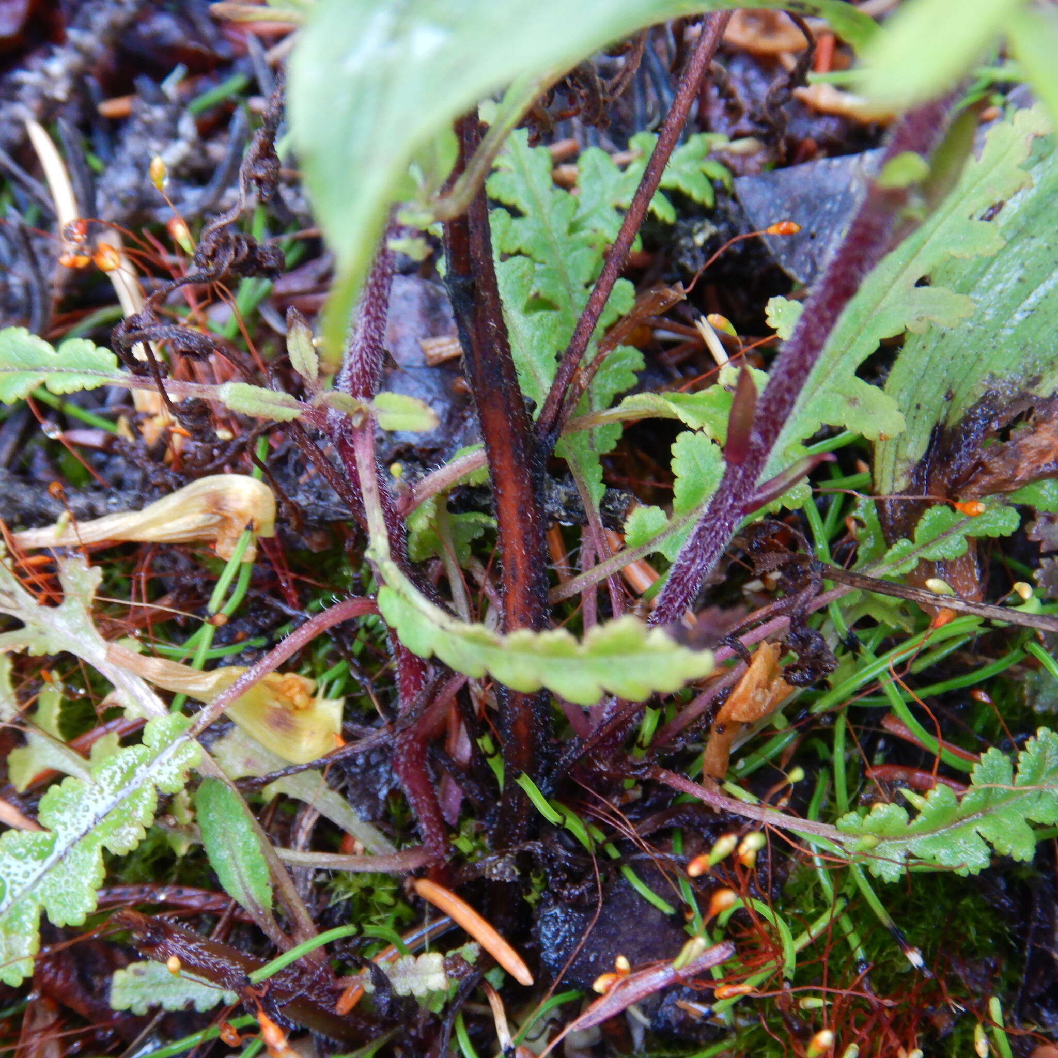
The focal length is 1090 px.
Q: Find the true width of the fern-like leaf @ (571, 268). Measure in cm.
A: 1.4
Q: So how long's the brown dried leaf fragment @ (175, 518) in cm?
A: 2.8
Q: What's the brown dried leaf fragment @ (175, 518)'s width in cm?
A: 0.5
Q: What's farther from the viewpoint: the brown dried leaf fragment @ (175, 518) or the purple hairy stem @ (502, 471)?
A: brown dried leaf fragment
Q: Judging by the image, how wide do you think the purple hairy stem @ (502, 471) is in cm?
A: 0.4
